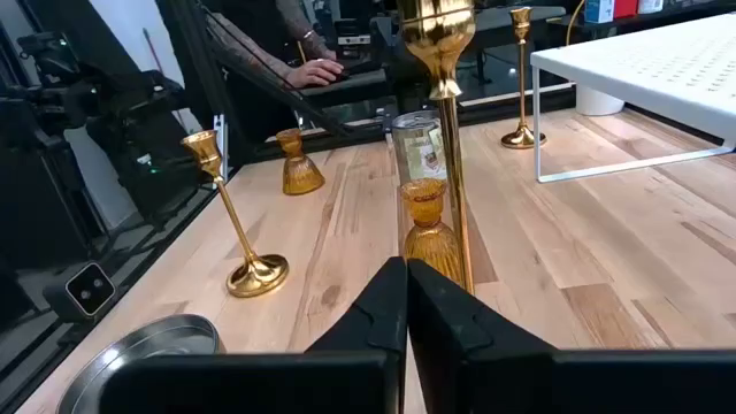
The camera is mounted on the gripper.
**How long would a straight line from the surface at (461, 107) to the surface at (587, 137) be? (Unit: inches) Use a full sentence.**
The actual distance between the surface at (461, 107) and the surface at (587, 137) is close to 10.8 inches.

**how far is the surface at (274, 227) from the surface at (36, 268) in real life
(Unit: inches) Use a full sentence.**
The vector from the surface at (36, 268) to the surface at (274, 227) has a length of 10.0 inches.

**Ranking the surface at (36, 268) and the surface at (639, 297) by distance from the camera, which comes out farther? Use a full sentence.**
Out of the surface at (36, 268) and the surface at (639, 297), the one further from the camera is the surface at (36, 268).

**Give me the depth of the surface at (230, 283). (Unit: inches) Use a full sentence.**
The z-distance from the camera to the surface at (230, 283) is 15.5 inches.

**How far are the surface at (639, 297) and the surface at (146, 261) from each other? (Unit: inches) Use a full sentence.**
The surface at (639, 297) and the surface at (146, 261) sit about 21.3 inches from each other.

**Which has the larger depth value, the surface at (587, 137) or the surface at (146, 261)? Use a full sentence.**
Ranking the surface at (587, 137) and the surface at (146, 261) by depth, the farther comes out as the surface at (587, 137).

